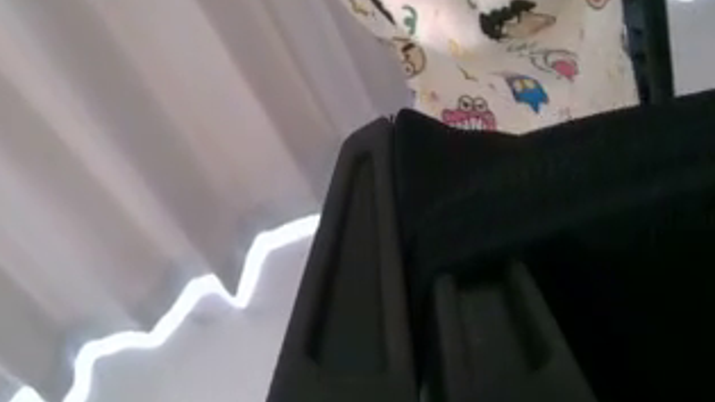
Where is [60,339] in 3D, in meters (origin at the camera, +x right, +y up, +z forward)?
(-0.578, -0.268, 1.437)

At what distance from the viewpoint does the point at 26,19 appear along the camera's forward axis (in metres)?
1.025

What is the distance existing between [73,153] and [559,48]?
929 mm

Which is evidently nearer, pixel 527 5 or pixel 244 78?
pixel 527 5

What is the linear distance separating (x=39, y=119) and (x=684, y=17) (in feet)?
4.213

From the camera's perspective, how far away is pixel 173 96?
123.2cm

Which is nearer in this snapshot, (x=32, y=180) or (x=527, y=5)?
(x=527, y=5)

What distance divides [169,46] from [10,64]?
23.8cm

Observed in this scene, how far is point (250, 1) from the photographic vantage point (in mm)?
1177

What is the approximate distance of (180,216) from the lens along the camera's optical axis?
1390 mm

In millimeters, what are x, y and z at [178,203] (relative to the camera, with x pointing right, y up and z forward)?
(-333, -3, 1371)

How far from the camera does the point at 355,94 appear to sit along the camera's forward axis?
1398 millimetres

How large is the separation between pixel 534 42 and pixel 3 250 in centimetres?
106.0

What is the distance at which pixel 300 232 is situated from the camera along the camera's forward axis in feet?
4.975

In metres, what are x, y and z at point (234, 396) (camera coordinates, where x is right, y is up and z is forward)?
(-0.218, -0.345, 1.329)

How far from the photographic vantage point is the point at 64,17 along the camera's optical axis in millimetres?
1051

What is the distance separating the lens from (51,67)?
108.9 cm

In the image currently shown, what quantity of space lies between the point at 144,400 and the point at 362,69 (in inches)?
28.84

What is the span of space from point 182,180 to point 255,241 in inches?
9.01

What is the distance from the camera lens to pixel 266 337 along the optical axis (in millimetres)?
1384
